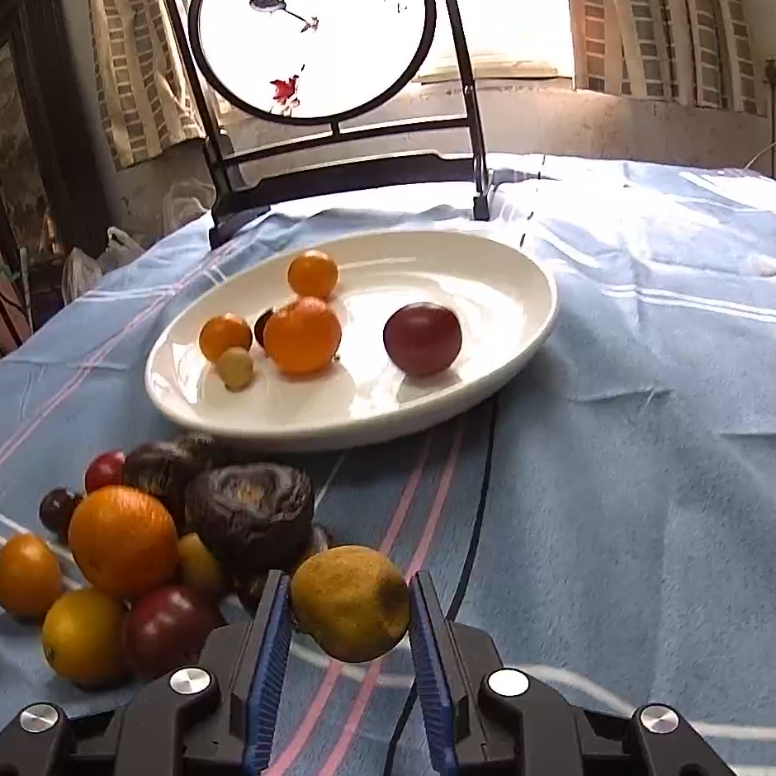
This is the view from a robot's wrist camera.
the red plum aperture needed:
4.1 cm
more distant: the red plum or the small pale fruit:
The small pale fruit
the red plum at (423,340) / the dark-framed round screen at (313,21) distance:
50.1 cm
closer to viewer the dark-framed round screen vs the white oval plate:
The white oval plate
